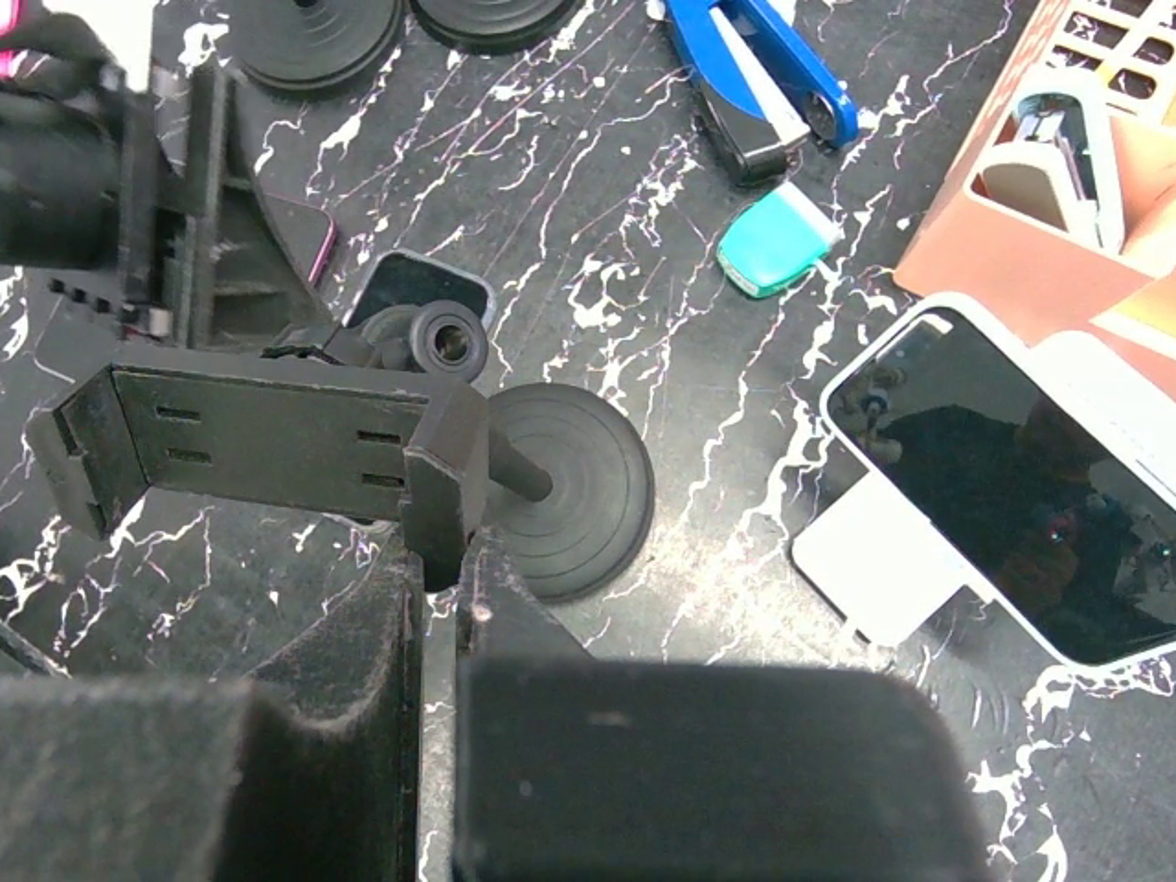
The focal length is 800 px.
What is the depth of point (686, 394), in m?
0.419
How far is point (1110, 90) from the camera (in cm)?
41.8
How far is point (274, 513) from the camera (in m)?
0.433
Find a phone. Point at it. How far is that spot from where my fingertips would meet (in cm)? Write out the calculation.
Where the fingertips would meet: pixel (449, 543), depth ≈ 14.9 cm
Phone: pixel (1105, 555), depth ≈ 28.7 cm
Forward = object depth - fingertip depth = 28.7 - 14.9 = 13.8 cm
Right of the fingertips ≈ 23.1 cm
Down from the fingertips ≈ 2.1 cm
Straight-line distance = √(forward² + right² + down²) = √(13.8² + 23.1² + 2.1²) = 27.0 cm
